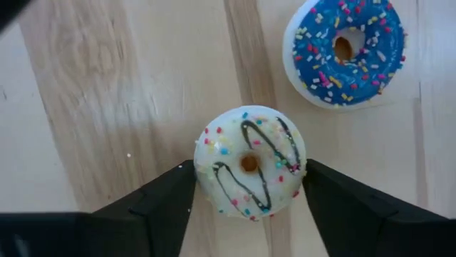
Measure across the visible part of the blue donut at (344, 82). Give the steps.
Actual size ≈ 4.1 cm
Opposite edges: (293, 53), (402, 53)
Size in the image = 402 − 293 = 109 px
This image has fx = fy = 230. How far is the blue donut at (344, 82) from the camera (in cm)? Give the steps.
Depth = focal length × actual size / size in the image = 230 × 4.1 / 109 = 8.7 cm
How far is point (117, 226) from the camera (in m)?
0.046
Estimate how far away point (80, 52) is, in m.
0.100
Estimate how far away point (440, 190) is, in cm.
11.9
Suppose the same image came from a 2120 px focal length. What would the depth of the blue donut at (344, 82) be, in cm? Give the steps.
Depth = focal length × actual size / size in the image = 2120 × 4.1 / 109 = 79.7 cm
